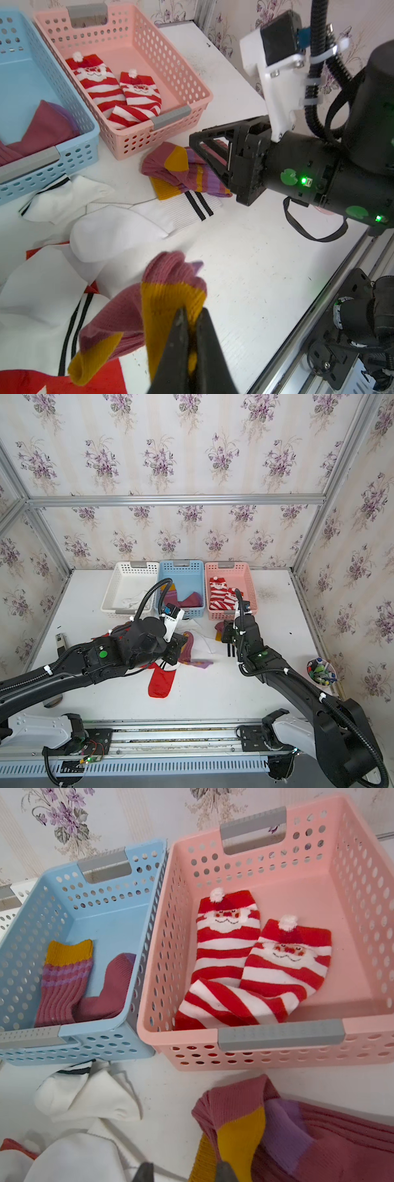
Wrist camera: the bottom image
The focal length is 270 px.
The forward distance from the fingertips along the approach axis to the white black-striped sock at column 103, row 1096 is 149mm.
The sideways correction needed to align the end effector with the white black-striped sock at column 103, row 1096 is 78mm left.
